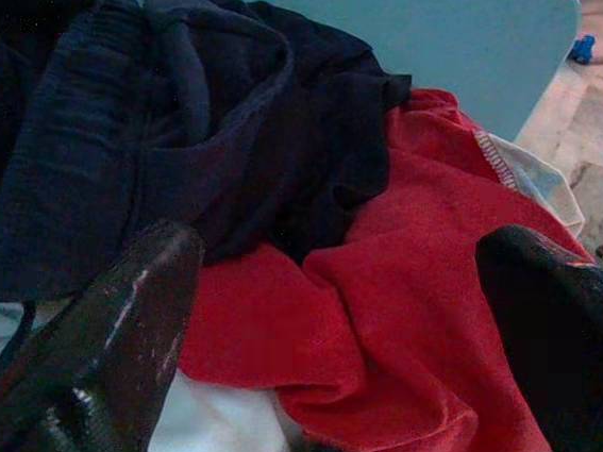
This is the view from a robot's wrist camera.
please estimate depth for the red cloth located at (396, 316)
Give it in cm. 14.8 cm
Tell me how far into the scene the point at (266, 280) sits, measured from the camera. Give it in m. 0.168 m
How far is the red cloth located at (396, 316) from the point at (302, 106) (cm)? 11.0 cm
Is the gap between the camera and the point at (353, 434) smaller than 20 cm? yes
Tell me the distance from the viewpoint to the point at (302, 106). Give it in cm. 20.5 cm
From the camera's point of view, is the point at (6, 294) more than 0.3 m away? no
